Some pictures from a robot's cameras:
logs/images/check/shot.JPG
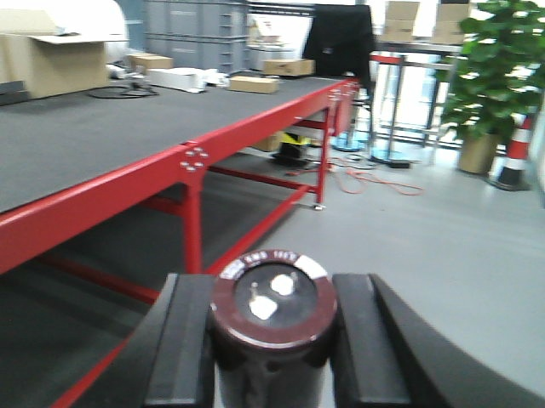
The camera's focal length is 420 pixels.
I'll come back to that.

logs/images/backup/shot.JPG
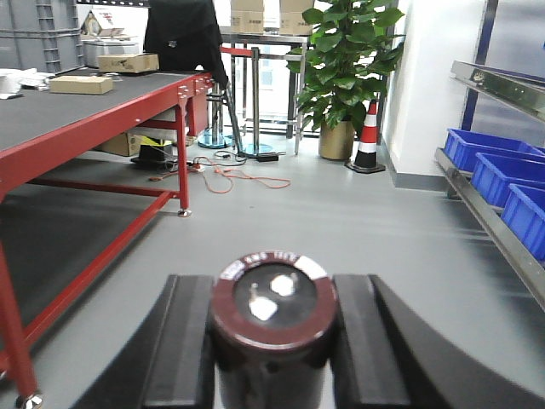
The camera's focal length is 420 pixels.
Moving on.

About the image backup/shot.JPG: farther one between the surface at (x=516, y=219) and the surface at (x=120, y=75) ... the surface at (x=120, y=75)
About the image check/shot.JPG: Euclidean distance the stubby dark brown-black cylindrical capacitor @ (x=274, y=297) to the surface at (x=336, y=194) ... 2.75 metres
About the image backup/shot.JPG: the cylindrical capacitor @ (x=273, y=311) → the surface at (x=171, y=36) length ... 2.66 metres
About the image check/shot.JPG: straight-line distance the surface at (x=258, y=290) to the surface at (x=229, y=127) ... 1.42 metres
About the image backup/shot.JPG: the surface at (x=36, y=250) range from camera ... 2.10 metres
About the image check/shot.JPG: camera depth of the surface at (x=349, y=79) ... 2.65 metres
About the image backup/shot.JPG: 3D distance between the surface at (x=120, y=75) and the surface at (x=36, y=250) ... 1.05 metres
